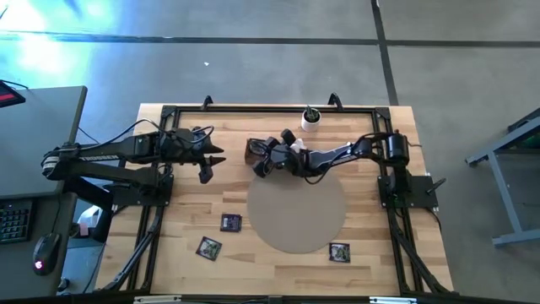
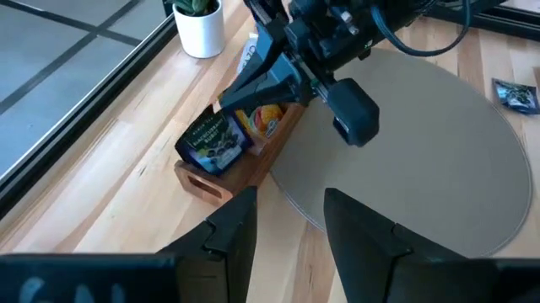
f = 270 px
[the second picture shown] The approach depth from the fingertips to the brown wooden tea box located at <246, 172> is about 17.9 centimeters.
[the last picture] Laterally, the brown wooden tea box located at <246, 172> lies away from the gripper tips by 3.8 centimeters to the left.
